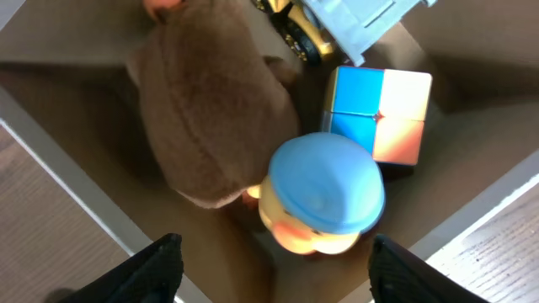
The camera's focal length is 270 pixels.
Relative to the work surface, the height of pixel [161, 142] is 78mm.
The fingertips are 110mm off the work surface.
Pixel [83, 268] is 0mm above the work surface.
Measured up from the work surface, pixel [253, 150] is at 71mm.
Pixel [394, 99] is 54mm above the work surface.
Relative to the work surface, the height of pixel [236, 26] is 58mm.
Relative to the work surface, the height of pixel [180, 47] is 76mm.
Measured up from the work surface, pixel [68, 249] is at 0mm.
